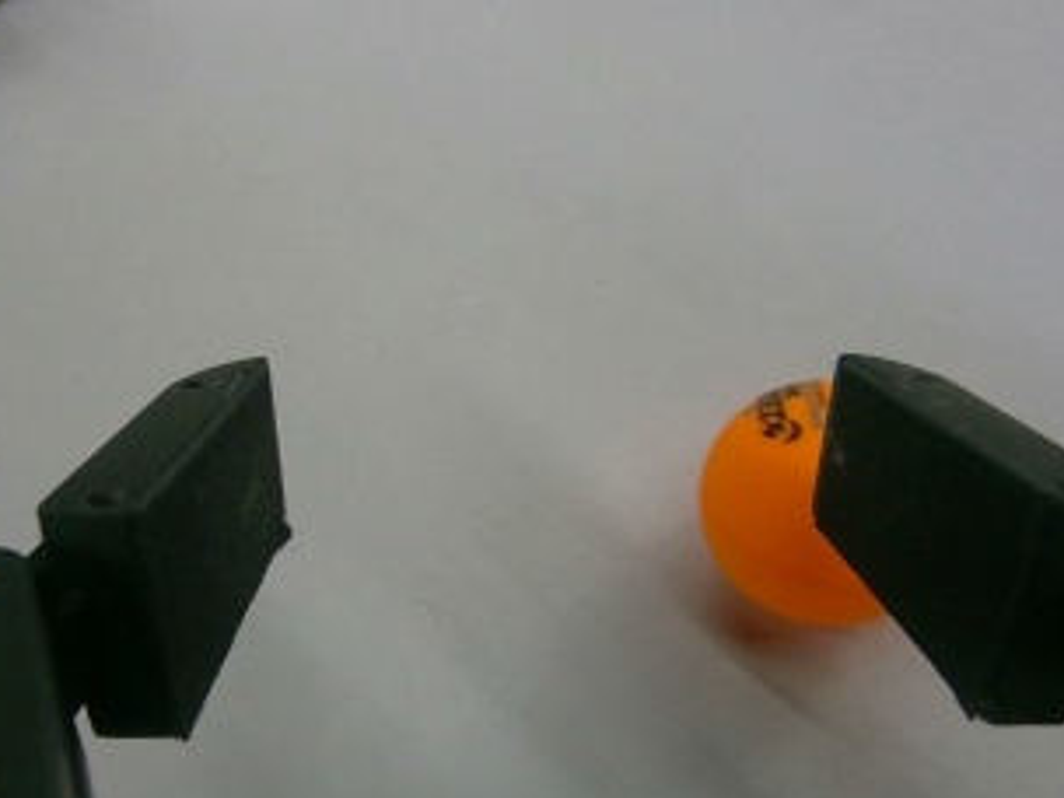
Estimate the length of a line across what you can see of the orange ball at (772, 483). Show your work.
Physical span: about 3.7 cm
Endpoints: (754, 400), (805, 626)
Span in pixels = sqrt((805 - 754)^2 + (626 - 400)^2) = 232 px
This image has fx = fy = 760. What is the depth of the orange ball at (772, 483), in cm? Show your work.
Depth = focal length * physical span / span in pixels = 760 * 3.7 / 232 = 12.1 cm
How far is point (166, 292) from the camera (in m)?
0.208
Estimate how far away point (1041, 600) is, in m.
0.071
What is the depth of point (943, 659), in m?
0.081
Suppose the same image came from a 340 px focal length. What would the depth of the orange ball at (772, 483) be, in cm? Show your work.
Depth = focal length * physical span / span in pixels = 340 * 3.7 / 232 = 5.4 cm
